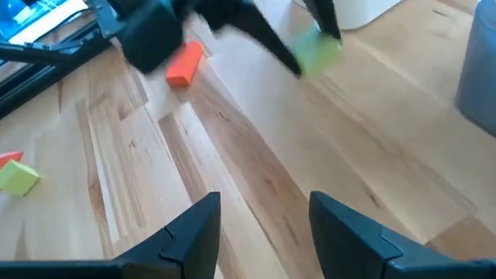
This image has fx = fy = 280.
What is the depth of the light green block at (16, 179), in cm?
32.1
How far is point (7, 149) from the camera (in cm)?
41.9
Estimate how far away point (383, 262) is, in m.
0.060
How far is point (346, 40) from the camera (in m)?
0.299
